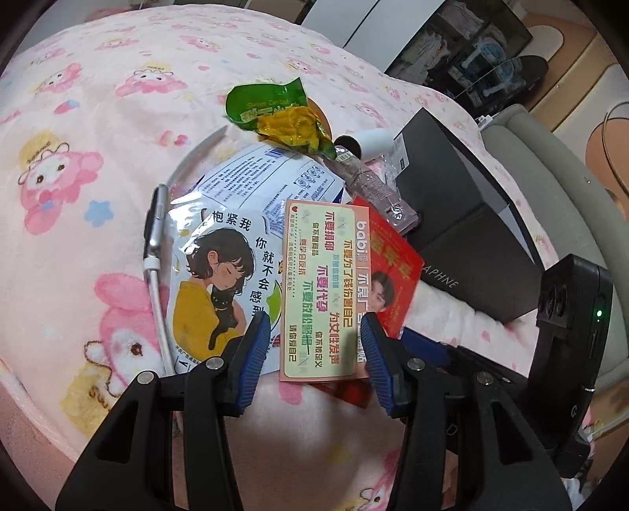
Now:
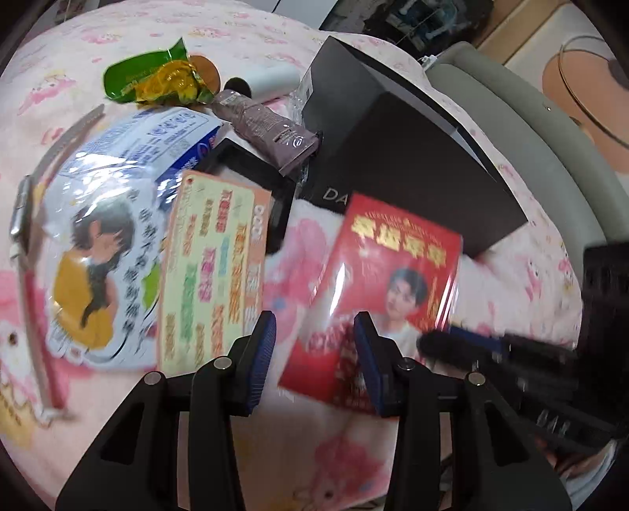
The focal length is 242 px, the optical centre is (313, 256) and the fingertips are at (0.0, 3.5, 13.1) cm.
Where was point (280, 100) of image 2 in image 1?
[376, 161]
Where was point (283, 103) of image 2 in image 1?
[378, 165]
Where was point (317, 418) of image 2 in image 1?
[390, 430]
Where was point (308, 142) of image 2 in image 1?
[411, 218]
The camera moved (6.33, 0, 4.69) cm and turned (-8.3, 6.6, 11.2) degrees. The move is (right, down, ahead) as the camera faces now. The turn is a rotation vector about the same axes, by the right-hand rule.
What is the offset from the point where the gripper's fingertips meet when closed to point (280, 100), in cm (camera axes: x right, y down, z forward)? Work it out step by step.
In image 1: (376, 161)
Lens distortion: too large to triangulate
Depth: about 24.0 cm
Right of the camera: about -3.9 cm
Down from the camera: about -18.4 cm
From the fingertips = (right, down, depth) - fingertips = (-3.9, -18.4, 24.0) - (0.0, 3.5, 13.1) = (-3.9, -21.9, 10.9) cm
If I closed now, would that point be between the fingertips? no
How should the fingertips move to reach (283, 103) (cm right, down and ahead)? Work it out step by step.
In image 1: (378, 165)
Lens distortion: too large to triangulate
Depth: about 23.9 cm
Right of the camera: about -3.5 cm
Down from the camera: about -17.8 cm
From the fingertips = (right, down, depth) - fingertips = (-3.5, -17.8, 23.9) - (0.0, 3.5, 13.1) = (-3.5, -21.3, 10.8) cm
If I closed now, would that point be between the fingertips? no
